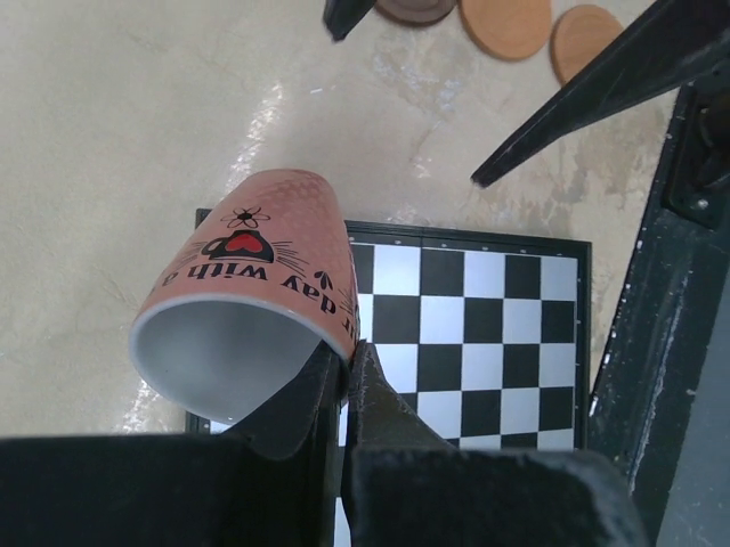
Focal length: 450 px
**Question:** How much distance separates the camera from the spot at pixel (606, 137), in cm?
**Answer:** 41.3 centimeters

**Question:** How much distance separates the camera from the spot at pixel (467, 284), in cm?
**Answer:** 34.3 centimeters

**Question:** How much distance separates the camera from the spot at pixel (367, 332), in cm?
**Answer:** 31.8 centimeters

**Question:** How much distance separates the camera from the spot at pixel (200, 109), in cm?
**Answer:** 30.8 centimeters

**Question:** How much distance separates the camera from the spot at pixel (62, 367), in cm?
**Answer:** 28.0 centimeters

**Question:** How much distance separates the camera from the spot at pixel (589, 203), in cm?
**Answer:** 40.5 centimeters

